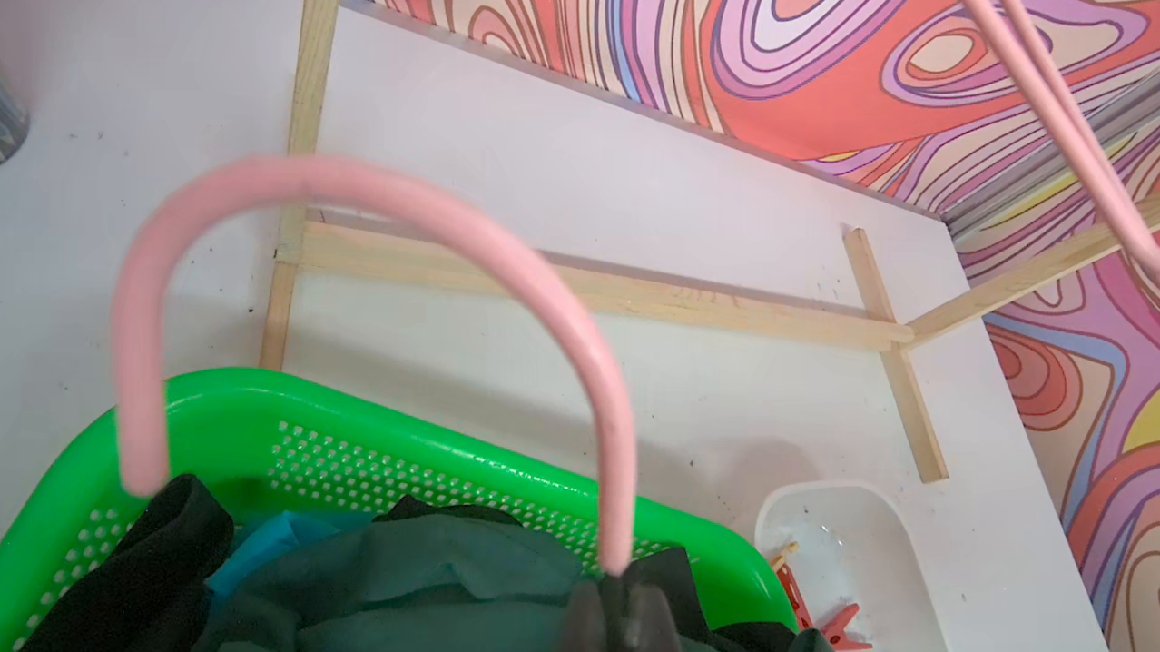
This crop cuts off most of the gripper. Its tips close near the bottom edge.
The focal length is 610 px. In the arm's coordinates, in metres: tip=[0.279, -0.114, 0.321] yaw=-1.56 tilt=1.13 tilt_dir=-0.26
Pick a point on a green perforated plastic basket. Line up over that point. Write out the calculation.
Green perforated plastic basket: pixel (284, 443)
Going straight down, the gripper lands at: (606, 622)
Offset right in the image ≈ -0.048 m
Offset up in the image ≈ 0.096 m
Image right, in the arm's axes = (cos(yaw), sin(yaw)) = (cos(-1.56), sin(-1.56)) = (0.011, -1.000)
Image up, in the arm's axes = (-sin(yaw), cos(yaw)) = (1.000, 0.011)
Move = offset right · image right + offset up · image up = -0.048 · (0.011, -1.000) + 0.096 · (1.000, 0.011) = (0.095, 0.049) m
Target = tip + move = (0.279, -0.114) + (0.095, 0.049) = (0.374, -0.065) m
Distance to move = √(0.095² + 0.049²) = 0.107 m
Already lined up (within 0.02 m)? 0.107 ≥ 0.02, so no
